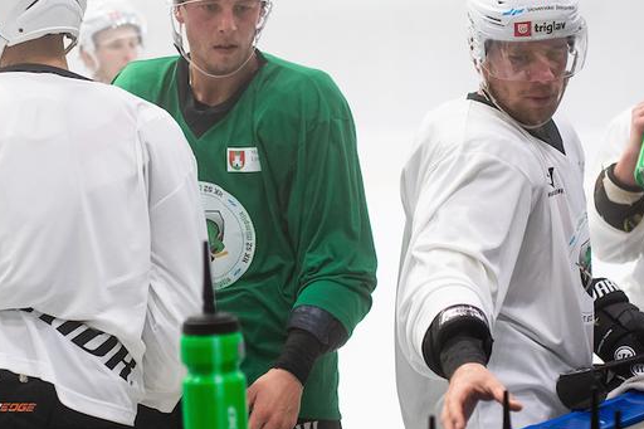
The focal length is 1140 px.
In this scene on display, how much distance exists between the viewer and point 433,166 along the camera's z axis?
1.81 metres

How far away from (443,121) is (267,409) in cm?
55

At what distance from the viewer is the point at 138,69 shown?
2282 millimetres

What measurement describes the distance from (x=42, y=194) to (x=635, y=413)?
83cm

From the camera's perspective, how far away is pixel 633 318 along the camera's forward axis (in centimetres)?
201

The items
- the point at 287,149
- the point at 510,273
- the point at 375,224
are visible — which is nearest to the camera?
the point at 510,273

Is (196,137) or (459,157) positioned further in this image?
(196,137)

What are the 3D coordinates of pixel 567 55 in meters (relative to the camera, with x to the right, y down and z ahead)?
(0.41, -0.26, 1.91)

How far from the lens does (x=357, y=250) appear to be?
205 centimetres

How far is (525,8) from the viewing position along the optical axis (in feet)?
6.12

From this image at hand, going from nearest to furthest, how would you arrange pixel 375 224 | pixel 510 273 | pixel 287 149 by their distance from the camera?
pixel 510 273, pixel 287 149, pixel 375 224

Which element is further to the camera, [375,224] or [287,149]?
[375,224]

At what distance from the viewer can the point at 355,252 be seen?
80.6 inches

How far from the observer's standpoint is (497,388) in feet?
4.09

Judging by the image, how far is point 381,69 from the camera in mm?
6307

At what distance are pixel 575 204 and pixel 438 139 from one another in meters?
0.27

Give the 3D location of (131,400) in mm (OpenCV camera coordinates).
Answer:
(-265, 259, 1593)

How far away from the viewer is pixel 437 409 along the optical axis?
1.97m

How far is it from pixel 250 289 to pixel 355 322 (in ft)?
0.68

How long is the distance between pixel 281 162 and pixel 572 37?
0.56m

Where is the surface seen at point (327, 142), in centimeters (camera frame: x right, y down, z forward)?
(1, -13, 211)

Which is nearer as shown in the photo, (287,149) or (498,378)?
(498,378)

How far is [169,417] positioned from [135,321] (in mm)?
517
